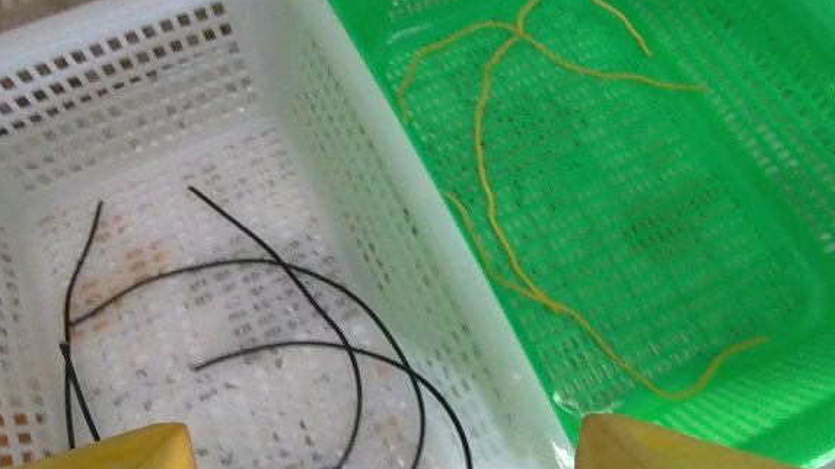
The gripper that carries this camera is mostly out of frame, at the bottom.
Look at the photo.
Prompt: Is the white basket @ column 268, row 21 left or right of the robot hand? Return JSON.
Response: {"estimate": "left"}

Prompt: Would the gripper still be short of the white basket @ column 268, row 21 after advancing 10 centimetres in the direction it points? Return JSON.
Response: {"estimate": true}

